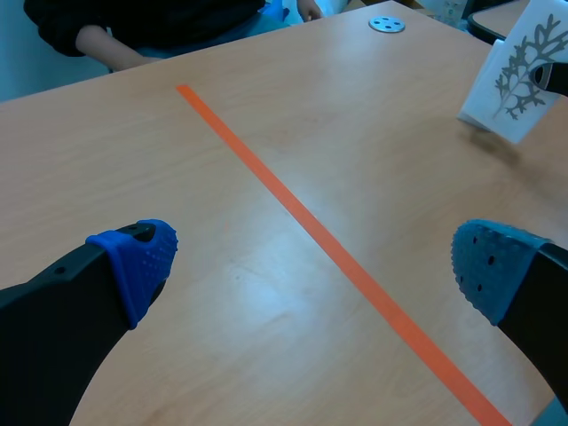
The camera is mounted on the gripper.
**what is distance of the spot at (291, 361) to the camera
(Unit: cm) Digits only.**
29.6

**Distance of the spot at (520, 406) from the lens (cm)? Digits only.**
28.0

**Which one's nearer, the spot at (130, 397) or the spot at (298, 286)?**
spot at (130, 397)

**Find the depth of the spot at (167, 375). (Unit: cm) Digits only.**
28.6

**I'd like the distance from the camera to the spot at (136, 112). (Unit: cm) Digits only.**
51.0

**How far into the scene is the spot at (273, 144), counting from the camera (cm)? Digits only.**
47.6

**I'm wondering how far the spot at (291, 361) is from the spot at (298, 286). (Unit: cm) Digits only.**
7.2

